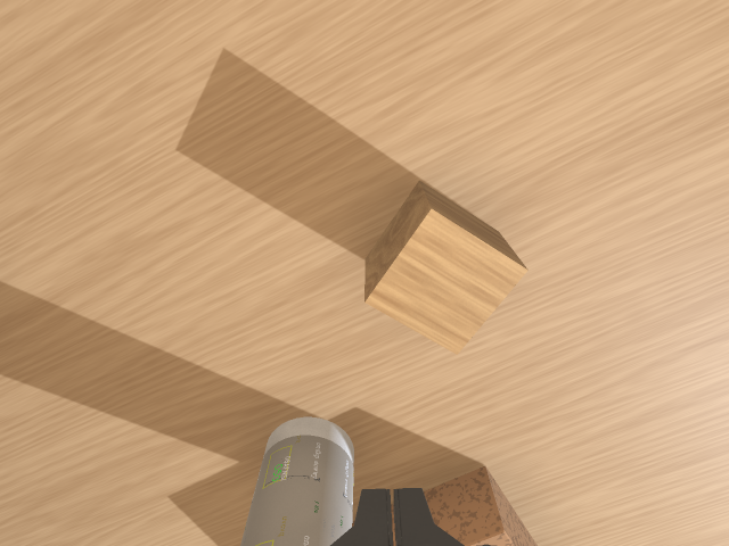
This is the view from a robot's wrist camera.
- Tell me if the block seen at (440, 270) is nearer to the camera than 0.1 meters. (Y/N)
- N
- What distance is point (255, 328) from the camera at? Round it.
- roughly 0.26 meters
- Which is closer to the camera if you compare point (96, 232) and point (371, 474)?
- point (96, 232)
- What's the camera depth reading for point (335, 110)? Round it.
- roughly 0.22 meters
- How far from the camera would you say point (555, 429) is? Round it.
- roughly 0.29 meters
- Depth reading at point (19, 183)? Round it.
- roughly 0.23 meters
